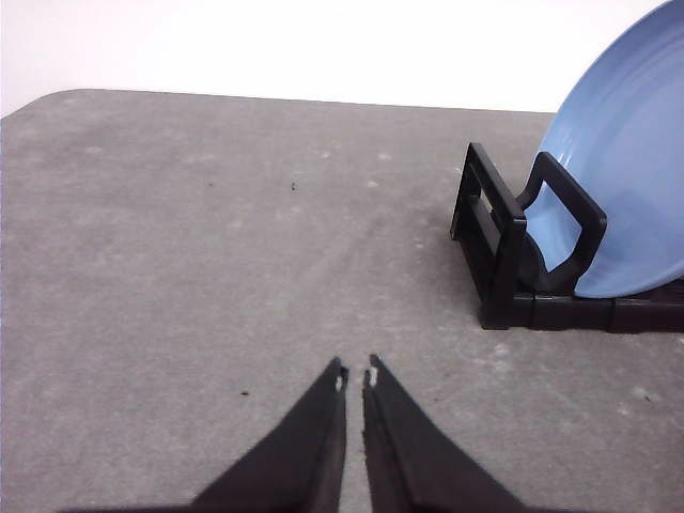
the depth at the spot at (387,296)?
13.0in
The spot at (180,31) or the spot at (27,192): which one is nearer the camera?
the spot at (27,192)
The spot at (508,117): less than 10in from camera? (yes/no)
no
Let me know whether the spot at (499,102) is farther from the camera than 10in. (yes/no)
yes
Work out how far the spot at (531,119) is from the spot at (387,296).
18.9in
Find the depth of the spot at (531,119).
27.1in
